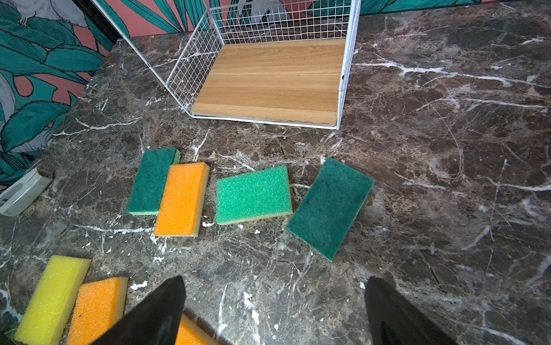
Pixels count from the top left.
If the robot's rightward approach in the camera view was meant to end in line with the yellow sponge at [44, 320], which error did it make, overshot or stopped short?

Overshot

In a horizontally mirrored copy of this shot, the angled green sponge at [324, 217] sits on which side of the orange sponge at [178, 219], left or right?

Left

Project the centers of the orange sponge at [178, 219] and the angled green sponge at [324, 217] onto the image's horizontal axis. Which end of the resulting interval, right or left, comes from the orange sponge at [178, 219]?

Left

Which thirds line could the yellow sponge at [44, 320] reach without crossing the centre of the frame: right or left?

Left

